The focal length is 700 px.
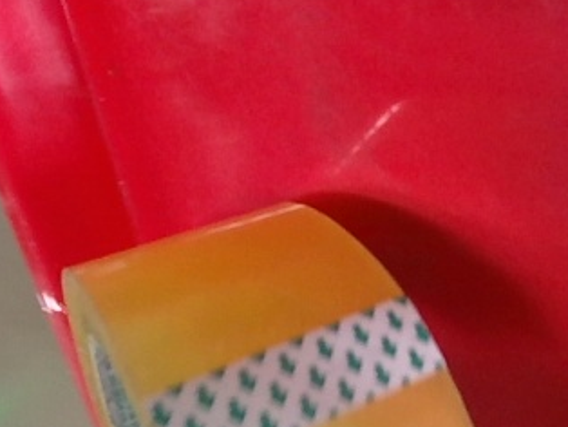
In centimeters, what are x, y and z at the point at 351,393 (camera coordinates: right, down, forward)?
(1.1, 2.9, 11.1)

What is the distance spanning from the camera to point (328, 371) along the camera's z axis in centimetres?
11.2

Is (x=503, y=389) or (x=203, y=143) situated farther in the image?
(x=203, y=143)

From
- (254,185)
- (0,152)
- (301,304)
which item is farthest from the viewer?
(0,152)

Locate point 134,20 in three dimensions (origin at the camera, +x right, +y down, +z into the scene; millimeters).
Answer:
(-38, -50, 189)

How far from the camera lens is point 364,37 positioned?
0.457 ft

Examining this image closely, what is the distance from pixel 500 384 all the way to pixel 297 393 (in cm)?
6.3

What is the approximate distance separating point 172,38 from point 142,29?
0.040ft

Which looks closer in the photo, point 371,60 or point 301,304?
point 301,304

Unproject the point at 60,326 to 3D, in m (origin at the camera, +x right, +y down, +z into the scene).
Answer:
(-0.075, 0.038, 0.238)

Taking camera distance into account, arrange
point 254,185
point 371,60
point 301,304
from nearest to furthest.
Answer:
1. point 301,304
2. point 371,60
3. point 254,185

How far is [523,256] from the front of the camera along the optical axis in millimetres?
133

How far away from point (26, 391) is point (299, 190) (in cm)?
33.1

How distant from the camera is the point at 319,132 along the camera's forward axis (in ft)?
0.52

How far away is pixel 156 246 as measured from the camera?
136mm

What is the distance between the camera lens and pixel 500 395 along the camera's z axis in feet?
0.50

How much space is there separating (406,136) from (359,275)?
3.4 cm

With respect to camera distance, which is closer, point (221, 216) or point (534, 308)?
point (534, 308)

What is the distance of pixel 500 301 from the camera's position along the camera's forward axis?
0.465 ft

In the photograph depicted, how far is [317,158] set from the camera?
0.534 feet

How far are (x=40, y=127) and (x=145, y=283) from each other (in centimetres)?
11.1

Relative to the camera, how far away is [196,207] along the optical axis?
0.21 meters
